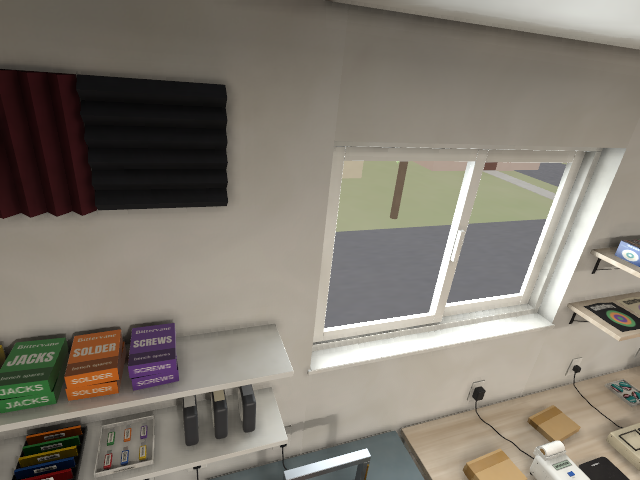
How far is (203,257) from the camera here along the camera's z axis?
1.086 m

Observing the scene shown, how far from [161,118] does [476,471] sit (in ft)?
5.489

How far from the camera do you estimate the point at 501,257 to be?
12.201 m

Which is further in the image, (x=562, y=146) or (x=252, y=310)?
(x=562, y=146)

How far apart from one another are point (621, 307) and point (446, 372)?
889 mm

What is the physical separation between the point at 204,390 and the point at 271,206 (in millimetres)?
519

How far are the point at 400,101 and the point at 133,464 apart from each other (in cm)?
125.0

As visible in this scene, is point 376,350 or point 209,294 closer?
point 209,294

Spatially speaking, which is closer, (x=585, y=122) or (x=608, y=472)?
(x=585, y=122)

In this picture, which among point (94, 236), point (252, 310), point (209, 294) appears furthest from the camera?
point (252, 310)

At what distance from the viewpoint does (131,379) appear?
0.959 meters

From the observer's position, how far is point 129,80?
83.2cm

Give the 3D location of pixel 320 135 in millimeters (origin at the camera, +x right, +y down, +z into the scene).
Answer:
(1, -282, 1047)

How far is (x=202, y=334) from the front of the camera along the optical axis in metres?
1.190

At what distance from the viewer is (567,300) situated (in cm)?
178.5

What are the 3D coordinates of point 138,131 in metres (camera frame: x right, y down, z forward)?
(-0.408, -0.244, 0.873)

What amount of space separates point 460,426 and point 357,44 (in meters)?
1.678

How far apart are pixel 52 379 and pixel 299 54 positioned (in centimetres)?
96.9

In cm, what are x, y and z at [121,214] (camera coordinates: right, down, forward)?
(-49.2, -6.3, 96.3)

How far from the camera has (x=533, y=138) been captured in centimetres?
130.1

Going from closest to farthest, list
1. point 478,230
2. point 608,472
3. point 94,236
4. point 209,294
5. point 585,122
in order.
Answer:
point 94,236 → point 209,294 → point 585,122 → point 608,472 → point 478,230

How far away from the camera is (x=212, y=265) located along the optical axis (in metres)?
1.106

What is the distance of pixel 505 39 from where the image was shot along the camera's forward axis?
1.109 metres
